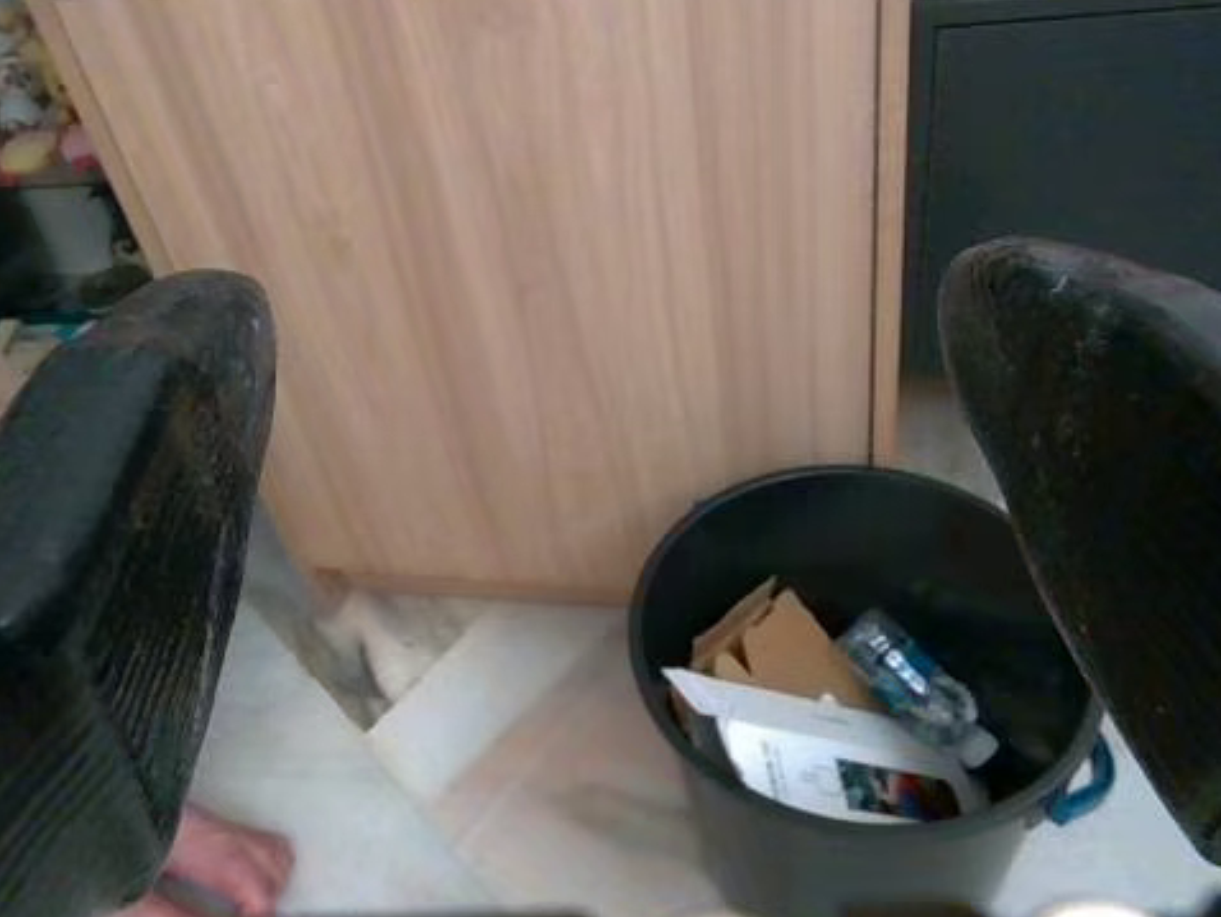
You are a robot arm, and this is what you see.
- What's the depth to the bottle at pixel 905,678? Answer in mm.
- 776 mm
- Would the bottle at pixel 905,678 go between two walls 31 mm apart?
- No
